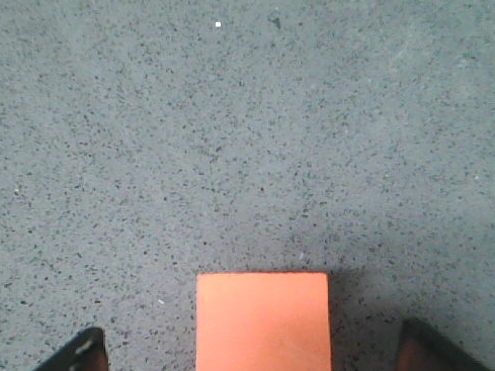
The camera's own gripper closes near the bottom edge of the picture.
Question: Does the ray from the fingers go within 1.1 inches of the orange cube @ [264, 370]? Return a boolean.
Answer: False

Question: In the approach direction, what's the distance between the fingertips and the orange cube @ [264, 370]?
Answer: 7.9 centimeters

